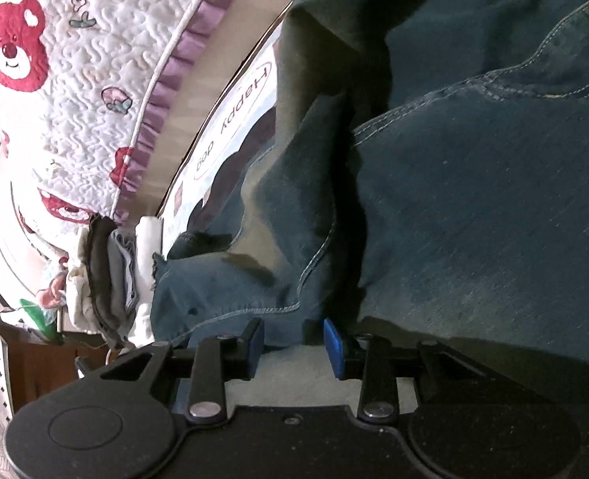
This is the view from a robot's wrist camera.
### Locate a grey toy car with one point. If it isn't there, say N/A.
N/A

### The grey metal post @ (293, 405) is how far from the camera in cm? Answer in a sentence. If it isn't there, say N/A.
N/A

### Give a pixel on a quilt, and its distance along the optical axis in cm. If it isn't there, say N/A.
(73, 102), 40.4 cm

